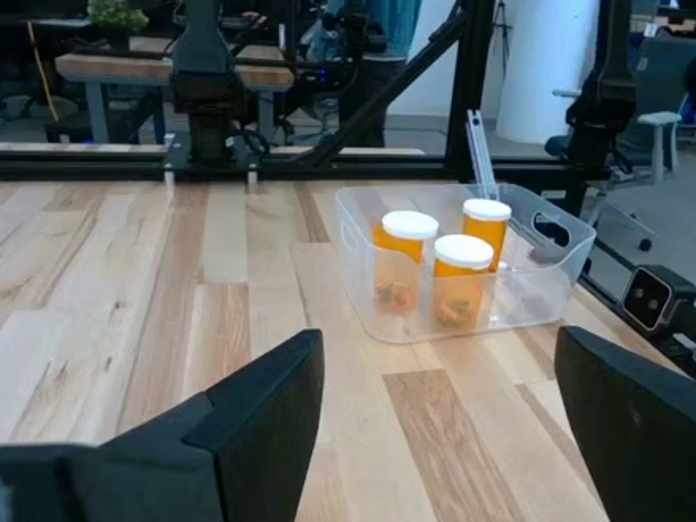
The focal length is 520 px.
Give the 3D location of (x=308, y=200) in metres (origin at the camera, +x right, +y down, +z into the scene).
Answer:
(-0.050, -0.079, 0.679)

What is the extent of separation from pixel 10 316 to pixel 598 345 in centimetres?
44.7

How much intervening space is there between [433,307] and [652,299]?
18.9 cm

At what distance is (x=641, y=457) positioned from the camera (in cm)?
7.1

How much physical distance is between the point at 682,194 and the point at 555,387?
370.6 cm

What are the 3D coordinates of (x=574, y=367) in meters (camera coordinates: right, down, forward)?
(0.043, 0.020, 0.092)

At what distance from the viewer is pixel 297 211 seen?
0.642 metres

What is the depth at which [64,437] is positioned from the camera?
0.309m

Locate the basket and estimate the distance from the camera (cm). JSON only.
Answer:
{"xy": [538, 273], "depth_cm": 39.3}

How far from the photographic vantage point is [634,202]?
310.9cm

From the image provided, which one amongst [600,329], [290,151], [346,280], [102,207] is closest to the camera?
[600,329]

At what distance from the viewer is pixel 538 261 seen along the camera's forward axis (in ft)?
1.600

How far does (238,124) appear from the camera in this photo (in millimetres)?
753

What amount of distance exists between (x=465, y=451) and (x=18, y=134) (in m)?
3.637

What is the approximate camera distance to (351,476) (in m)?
0.287

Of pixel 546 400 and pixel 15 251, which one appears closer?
pixel 546 400

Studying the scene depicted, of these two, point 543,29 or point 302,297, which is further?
point 543,29

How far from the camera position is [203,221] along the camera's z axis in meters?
0.601
